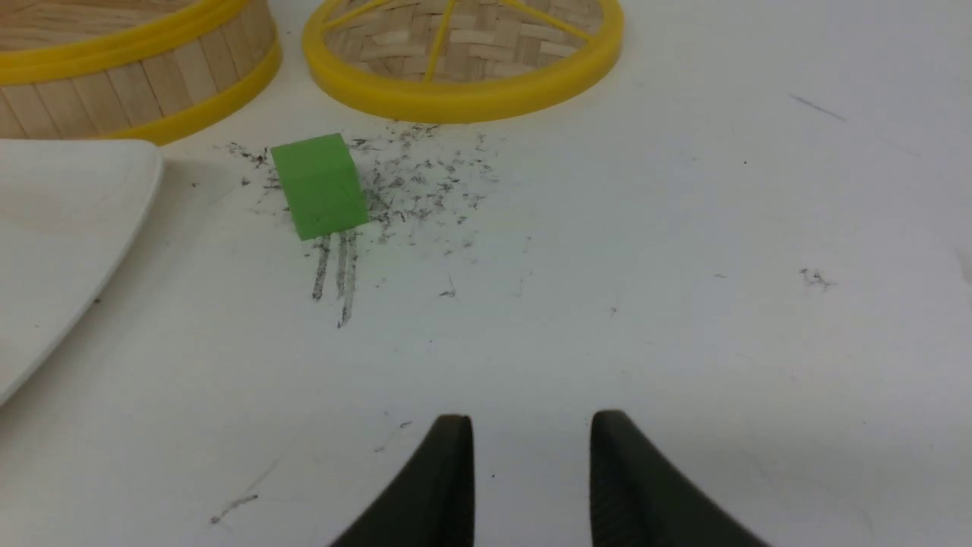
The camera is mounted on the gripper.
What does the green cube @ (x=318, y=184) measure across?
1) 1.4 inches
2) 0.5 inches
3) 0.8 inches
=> 1
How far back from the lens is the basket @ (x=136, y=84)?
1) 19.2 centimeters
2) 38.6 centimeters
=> 2
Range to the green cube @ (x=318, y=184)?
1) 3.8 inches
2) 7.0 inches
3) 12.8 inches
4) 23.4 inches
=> 3
